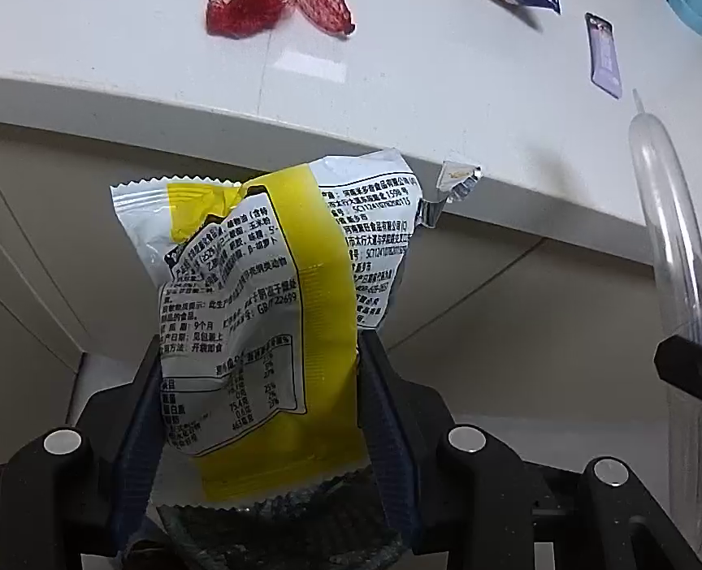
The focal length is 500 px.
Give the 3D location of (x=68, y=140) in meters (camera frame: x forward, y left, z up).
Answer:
(0.245, 0.160, 0.081)

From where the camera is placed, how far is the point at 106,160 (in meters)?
0.263

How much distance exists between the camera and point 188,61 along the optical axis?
8.06 inches

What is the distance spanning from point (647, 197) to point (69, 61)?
0.847 ft

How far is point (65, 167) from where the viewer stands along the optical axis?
0.880 feet

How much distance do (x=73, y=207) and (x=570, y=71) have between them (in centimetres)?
36.2

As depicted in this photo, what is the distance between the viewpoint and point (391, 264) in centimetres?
11.5

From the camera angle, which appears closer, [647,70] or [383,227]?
[383,227]

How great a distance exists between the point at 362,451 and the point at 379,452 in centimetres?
2.3

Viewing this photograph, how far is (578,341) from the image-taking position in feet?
1.648

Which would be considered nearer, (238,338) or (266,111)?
(238,338)

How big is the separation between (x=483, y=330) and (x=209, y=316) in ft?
1.367

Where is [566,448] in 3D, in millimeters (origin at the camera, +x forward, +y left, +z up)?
(1007, -491, -369)

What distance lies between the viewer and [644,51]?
14.16 inches

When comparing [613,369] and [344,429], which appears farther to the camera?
[613,369]

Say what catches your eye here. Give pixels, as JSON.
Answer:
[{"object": "dark bin", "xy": [283, 541]}]

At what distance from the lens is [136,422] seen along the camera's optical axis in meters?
0.082

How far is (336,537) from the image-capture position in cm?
53.2
